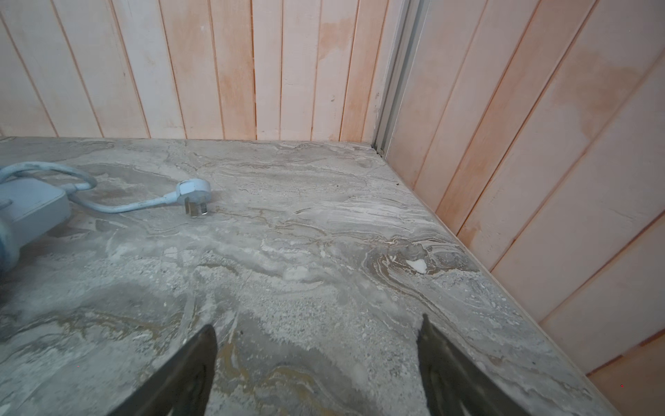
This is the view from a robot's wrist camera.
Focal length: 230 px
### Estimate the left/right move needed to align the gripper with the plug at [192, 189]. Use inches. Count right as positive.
-5.7

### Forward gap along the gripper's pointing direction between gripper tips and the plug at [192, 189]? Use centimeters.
17.7

